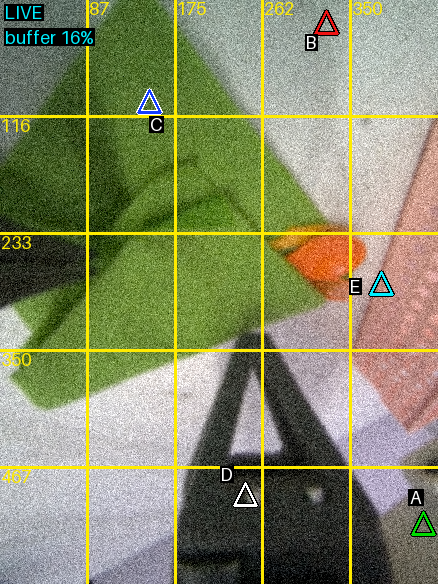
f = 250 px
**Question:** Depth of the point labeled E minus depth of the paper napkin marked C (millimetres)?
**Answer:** approx. 135 mm

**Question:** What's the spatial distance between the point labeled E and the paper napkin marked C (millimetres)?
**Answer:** approx. 219 mm

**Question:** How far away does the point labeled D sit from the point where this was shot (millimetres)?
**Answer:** approx. 101 mm

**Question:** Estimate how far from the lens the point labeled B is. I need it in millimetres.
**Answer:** approx. 90 mm

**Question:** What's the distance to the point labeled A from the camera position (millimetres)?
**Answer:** approx. 121 mm

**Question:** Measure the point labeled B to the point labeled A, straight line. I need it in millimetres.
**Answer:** approx. 220 mm

